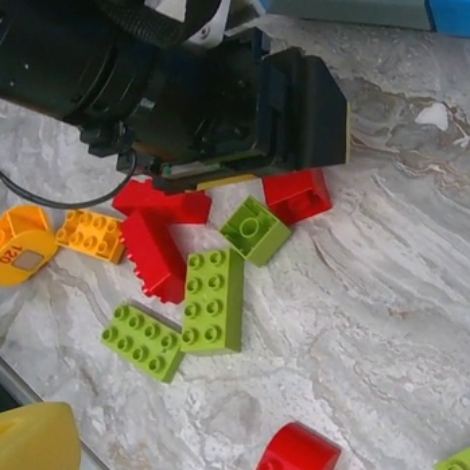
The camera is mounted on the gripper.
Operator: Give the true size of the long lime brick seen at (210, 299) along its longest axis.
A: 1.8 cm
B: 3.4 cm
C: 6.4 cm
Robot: C
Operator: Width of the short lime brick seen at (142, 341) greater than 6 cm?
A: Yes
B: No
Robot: B
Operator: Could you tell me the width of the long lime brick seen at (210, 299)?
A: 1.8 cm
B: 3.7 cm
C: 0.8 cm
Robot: B
